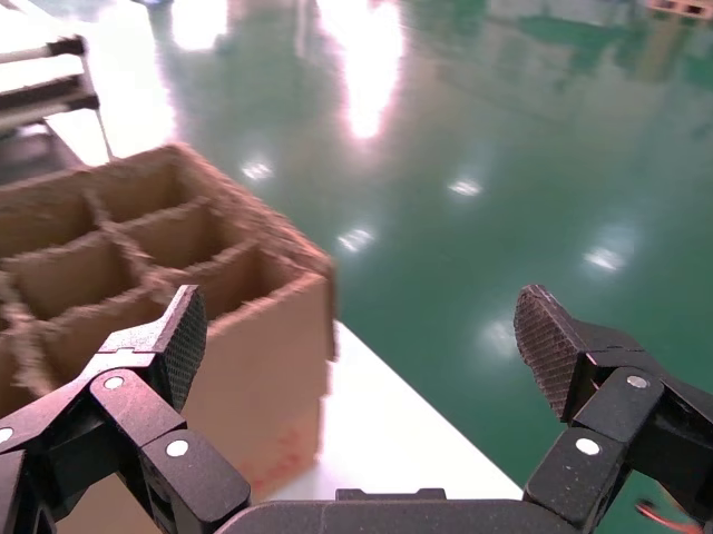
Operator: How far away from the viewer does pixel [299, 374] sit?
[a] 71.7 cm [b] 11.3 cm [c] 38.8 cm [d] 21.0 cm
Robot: c
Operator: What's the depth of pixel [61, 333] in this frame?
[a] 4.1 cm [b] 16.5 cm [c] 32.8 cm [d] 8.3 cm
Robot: c
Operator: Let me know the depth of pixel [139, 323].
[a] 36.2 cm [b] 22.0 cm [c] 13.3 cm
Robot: a
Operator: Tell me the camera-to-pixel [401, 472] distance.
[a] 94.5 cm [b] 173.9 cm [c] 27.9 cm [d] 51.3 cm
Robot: d
